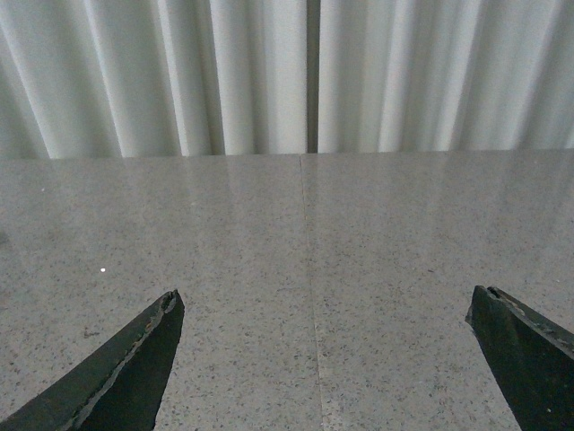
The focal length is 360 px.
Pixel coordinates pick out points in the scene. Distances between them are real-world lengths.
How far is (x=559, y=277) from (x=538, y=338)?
0.355m

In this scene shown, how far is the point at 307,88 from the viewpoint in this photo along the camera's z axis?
0.634m

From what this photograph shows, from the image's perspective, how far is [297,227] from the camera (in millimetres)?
439

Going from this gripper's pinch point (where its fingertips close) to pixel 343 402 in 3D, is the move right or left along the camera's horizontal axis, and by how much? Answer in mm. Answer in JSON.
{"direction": "right", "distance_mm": 31}

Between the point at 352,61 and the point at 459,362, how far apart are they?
51.9cm

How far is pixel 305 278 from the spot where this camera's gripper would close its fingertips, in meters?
0.258

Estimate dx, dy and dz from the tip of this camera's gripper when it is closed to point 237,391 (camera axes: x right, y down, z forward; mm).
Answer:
(-43, 99, 150)

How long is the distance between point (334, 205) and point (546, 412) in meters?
0.419

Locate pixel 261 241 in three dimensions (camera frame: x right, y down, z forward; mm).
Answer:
(-30, 25, 414)

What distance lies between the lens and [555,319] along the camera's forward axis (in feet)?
1.005

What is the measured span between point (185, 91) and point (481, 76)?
1.757 feet

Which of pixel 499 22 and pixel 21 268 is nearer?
pixel 21 268

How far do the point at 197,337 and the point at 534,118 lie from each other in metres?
0.733

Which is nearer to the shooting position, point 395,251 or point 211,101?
point 395,251

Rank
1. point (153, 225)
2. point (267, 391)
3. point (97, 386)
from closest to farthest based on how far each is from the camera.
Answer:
point (97, 386), point (267, 391), point (153, 225)

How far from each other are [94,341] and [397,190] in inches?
16.68

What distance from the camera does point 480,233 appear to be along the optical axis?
42.3 cm

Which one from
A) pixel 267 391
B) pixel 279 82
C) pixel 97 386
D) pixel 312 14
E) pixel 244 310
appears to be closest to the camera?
pixel 97 386

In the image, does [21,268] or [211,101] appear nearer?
[21,268]

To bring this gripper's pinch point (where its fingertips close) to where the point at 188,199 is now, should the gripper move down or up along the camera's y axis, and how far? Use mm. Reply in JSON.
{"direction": "up", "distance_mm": 51}

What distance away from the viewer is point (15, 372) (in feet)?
0.873

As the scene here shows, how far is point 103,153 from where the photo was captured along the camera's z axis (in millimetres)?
717

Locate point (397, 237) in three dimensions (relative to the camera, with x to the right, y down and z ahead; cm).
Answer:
(12.9, 2.1, 41.7)

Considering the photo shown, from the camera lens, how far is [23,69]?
595 millimetres

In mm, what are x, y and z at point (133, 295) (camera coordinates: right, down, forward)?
(-146, 72, 337)

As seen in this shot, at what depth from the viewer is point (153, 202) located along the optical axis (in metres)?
0.502

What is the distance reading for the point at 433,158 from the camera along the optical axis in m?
0.641
